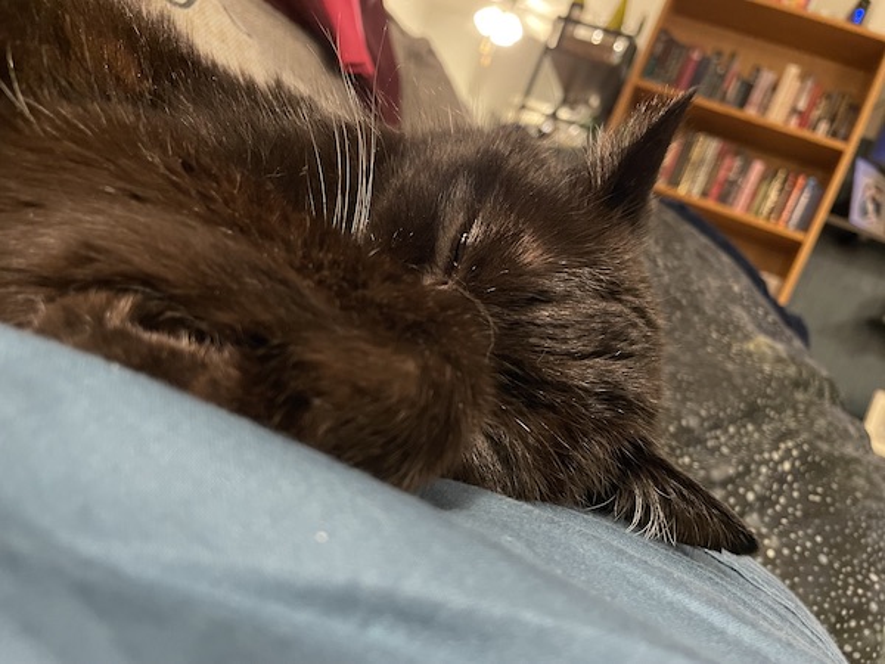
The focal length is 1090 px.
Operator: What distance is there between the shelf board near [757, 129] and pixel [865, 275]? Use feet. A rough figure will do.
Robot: Taking depth into account, the shelf board near [757, 129] and pixel [865, 275] are 2ft apart.
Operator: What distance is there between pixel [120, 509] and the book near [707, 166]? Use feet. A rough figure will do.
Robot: Taking depth into account, pixel [120, 509] and the book near [707, 166] are 9ft apart.
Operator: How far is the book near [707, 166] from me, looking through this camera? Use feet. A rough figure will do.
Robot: From where the picture was taken, the book near [707, 166] is about 12ft away.
